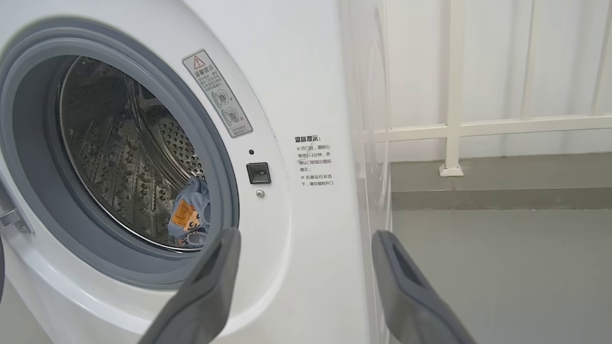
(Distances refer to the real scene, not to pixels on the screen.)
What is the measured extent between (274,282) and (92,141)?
42.8 centimetres

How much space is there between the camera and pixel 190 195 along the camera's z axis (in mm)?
511

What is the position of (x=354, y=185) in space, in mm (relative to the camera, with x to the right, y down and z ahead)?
(42, 12, 285)

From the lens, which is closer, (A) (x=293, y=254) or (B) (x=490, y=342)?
(A) (x=293, y=254)

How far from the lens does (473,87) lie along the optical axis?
0.966 m

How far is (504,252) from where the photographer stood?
2.723ft

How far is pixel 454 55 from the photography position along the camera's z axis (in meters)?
0.914

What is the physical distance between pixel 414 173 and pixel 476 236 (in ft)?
0.974

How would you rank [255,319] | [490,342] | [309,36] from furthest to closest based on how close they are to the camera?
[490,342]
[255,319]
[309,36]

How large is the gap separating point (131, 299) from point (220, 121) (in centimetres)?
33.8

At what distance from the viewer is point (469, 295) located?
0.720 m

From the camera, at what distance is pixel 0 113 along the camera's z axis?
1.253 feet

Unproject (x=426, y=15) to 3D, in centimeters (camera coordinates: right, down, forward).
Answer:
(32.5, -42.2, 91.0)

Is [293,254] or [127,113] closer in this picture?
[293,254]

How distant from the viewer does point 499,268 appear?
77.9cm

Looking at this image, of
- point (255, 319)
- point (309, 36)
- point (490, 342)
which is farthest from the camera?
point (490, 342)

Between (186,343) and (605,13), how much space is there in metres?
1.160

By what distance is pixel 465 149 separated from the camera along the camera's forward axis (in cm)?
110.7

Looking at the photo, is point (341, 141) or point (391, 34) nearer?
point (341, 141)

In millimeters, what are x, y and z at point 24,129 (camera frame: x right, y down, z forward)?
(-361, -55, 410)

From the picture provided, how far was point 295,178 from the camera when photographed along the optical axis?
29.4 centimetres

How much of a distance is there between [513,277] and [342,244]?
643 mm

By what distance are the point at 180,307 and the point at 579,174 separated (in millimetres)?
1223
